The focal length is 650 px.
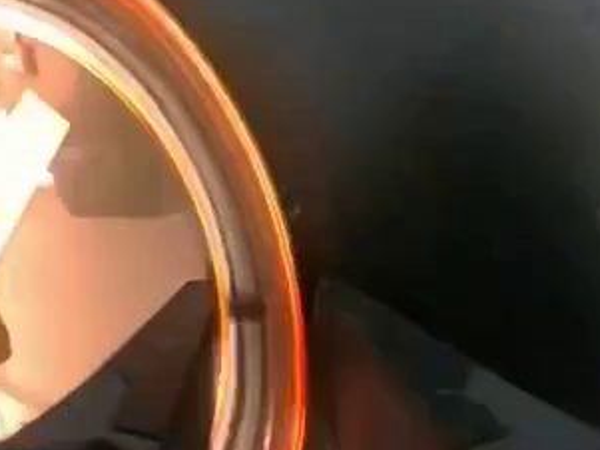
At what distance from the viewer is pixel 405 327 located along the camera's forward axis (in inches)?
3.39

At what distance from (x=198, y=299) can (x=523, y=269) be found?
0.05m

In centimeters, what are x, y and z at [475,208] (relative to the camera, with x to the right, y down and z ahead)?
(2.7, -0.3, 10.7)

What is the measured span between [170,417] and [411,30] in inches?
2.95

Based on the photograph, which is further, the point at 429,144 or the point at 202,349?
the point at 429,144

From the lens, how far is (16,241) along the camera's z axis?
114mm

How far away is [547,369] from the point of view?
10.8 centimetres

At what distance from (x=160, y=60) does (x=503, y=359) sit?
7.3cm

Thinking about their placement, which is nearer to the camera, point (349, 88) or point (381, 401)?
point (381, 401)

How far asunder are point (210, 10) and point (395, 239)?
52mm

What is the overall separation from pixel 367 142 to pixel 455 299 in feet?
0.10

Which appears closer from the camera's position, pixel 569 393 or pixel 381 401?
pixel 381 401

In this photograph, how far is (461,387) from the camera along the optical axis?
0.07 m

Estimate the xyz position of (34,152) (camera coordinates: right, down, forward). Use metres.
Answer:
(-0.047, -0.013, 0.111)

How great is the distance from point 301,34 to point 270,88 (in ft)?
0.03

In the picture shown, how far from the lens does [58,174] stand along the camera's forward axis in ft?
0.36

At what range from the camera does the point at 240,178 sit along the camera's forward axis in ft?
0.34

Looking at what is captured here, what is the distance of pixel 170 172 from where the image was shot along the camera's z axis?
4.19 inches

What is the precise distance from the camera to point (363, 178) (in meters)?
0.11

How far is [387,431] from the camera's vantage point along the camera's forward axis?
3.32 inches

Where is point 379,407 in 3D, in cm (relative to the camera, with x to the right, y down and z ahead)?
(1.0, 2.3, 8.6)
